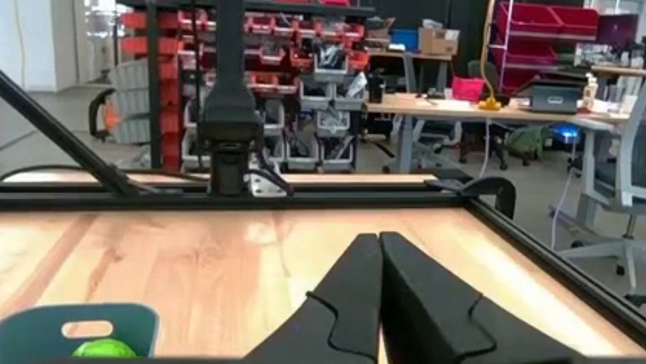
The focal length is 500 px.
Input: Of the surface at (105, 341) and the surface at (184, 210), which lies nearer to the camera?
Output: The surface at (105, 341)
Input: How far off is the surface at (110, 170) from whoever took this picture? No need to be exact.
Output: 0.66 metres
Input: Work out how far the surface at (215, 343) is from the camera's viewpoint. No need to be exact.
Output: 0.41 metres
